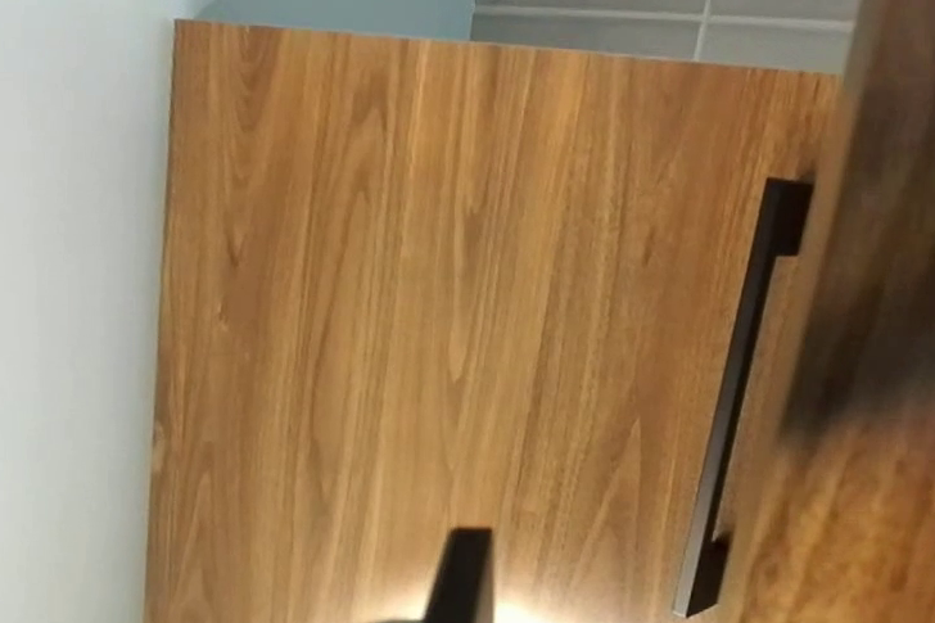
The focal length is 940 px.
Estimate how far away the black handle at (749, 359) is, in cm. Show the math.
True span ≈ 21.7 cm
Endpoints: (693, 616), (790, 179)
Span in pixels = √((790 - 693)² + (616 - 179)²) = 448 px
Distance = focal length · true span / span in pixels = 940 · 21.7 / 448 = 45.5 cm
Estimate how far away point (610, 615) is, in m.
0.547
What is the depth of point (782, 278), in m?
0.460
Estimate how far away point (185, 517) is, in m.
0.794
